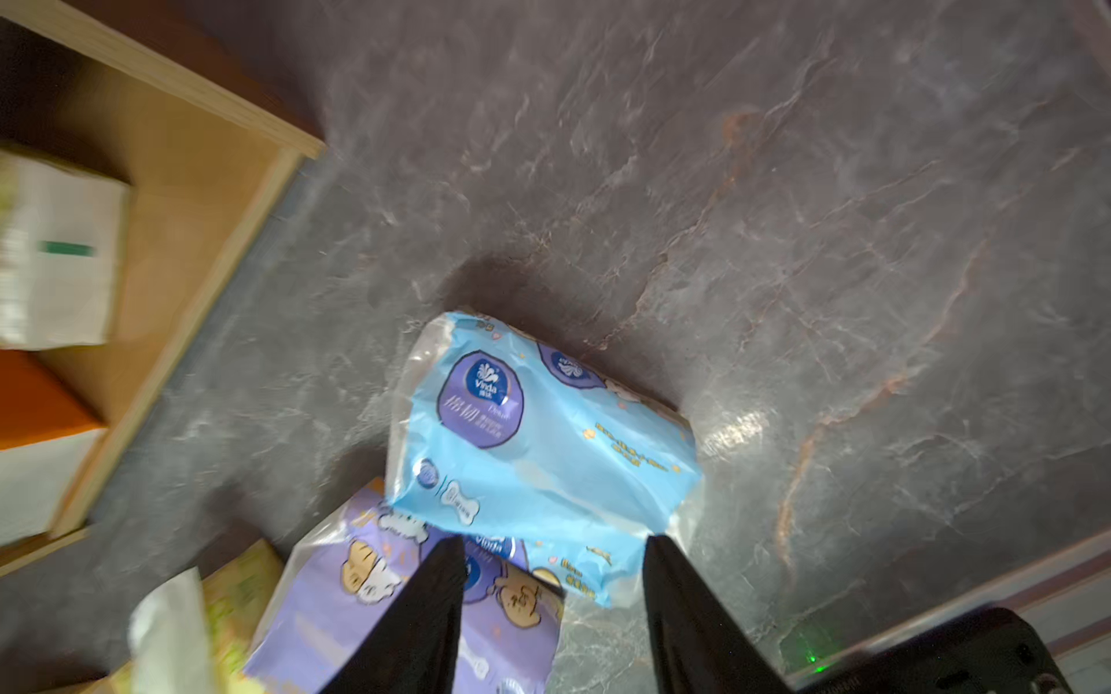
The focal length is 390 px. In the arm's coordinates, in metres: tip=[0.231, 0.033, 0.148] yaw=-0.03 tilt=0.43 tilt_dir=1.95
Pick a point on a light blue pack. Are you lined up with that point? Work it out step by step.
Light blue pack: pixel (534, 454)
Going straight down, the gripper lands at: (585, 443)
Gap right in the image ≈ -0.023 m
Gap up in the image ≈ -0.005 m
Image right, in the arm's axes = (cos(yaw), sin(yaw)) = (cos(-0.03), sin(-0.03)) = (1.000, -0.030)
Image up, in the arm's axes = (-sin(yaw), cos(yaw)) = (0.030, 1.000)
Move = gap right × image right + gap up × image up = -0.023 × (1.000, -0.030) + (-0.005) × (0.030, 1.000) = (-0.023, -0.004) m
Goal = tip + move = (0.231, 0.033) + (-0.023, -0.004) = (0.208, 0.029) m
Length of the move = √((-0.023)² + (-0.004)²) = 0.023 m
Lined up (within 0.02 m)? 0.023 ≥ 0.02, so no
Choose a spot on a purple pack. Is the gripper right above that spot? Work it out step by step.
Purple pack: pixel (353, 565)
Going straight down, the gripper lands at: (585, 443)
Gap right in the image ≈ -0.120 m
Gap up in the image ≈ -0.068 m
Image right, in the arm's axes = (cos(yaw), sin(yaw)) = (cos(-0.03), sin(-0.03)) = (1.000, -0.030)
Image up, in the arm's axes = (-sin(yaw), cos(yaw)) = (0.030, 1.000)
Move = gap right × image right + gap up × image up = -0.120 × (1.000, -0.030) + (-0.068) × (0.030, 1.000) = (-0.122, -0.064) m
Goal = tip + move = (0.231, 0.033) + (-0.122, -0.064) = (0.109, -0.031) m
Length of the move = √((-0.122)² + (-0.064)²) = 0.138 m
Lined up (within 0.02 m)? 0.138 ≥ 0.02, so no
